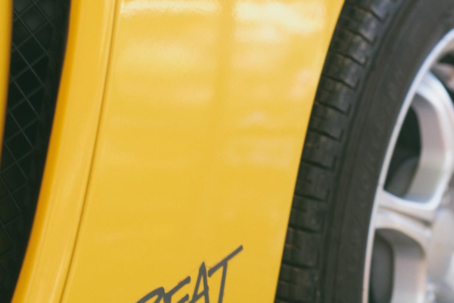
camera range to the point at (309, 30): 91.2 cm
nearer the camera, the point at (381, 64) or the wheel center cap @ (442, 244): The point at (381, 64)
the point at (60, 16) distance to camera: 81.9 cm
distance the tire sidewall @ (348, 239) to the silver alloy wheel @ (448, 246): 24.1 cm
